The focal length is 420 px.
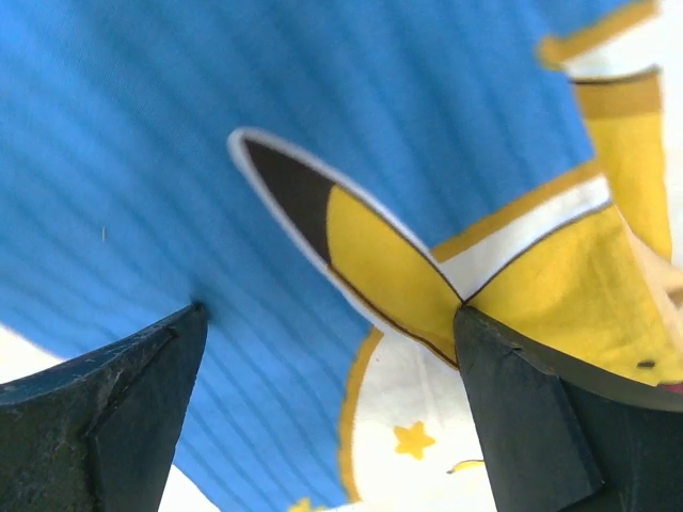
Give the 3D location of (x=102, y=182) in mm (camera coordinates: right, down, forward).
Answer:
(-78, -25, 135)

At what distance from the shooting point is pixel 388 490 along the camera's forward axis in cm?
19.4

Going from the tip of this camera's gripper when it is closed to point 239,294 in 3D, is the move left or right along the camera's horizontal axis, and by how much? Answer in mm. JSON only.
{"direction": "left", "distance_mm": 33}

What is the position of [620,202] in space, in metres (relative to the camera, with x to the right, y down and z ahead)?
(0.087, -0.018, 0.128)

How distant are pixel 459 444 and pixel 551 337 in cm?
6.6

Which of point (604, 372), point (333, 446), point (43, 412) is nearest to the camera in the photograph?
point (43, 412)

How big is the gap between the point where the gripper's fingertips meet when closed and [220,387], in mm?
61

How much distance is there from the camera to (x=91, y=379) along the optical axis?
0.083 metres

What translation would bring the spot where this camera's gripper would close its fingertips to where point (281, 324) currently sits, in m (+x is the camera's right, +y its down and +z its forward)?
(-0.019, 0.004, 0.006)

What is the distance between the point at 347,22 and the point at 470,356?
105 millimetres

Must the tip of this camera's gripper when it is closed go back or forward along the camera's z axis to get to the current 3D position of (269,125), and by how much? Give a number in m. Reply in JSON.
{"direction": "back", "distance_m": 0.025}

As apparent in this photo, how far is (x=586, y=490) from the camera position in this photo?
2.88 inches

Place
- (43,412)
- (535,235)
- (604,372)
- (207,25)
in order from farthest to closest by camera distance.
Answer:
(535,235) > (207,25) > (604,372) > (43,412)

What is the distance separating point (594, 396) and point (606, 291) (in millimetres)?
82

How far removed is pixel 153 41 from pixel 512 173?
4.36 inches

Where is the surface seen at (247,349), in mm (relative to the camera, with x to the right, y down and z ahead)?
(-36, 35, 161)

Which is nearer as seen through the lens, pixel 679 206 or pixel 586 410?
pixel 586 410

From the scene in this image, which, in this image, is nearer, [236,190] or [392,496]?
[236,190]

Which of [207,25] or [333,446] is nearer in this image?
[207,25]

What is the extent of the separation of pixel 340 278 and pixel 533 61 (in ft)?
0.284

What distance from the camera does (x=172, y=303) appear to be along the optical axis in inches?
6.05

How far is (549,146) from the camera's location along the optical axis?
122mm

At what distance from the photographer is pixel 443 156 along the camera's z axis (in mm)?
125

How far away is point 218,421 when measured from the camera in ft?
0.592

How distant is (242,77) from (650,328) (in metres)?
0.158

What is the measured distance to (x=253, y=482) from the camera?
197mm

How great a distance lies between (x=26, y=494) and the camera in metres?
0.065
